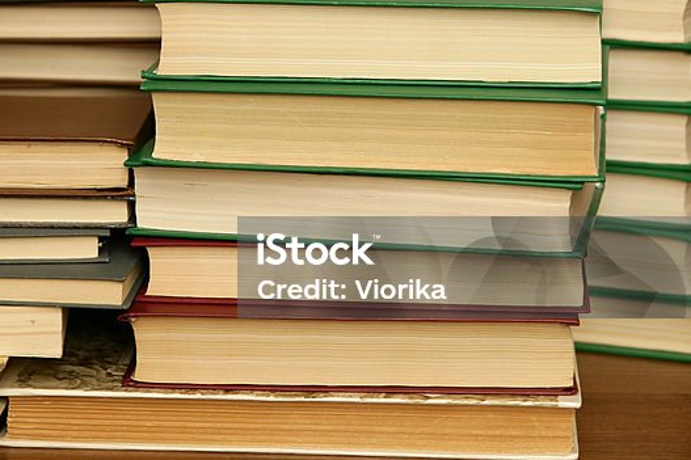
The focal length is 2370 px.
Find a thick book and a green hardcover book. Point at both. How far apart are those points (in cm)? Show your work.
Thick book: at (268, 416), depth: about 107.0 cm
Green hardcover book: at (366, 203), depth: about 105.8 cm
Offset in the image plane: about 10.6 cm
Depth offset = 107.0 - 105.8 = 1.2 cm
Total distance = sqrt(offset in the image plane^2 + depth offset^2) = sqrt(10.6^2 + 1.2^2) = 10.7 cm
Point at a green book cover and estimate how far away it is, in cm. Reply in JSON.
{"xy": [323, 171], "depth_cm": 105.0}
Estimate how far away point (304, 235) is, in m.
1.059
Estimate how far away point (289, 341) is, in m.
1.065
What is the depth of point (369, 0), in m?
1.044
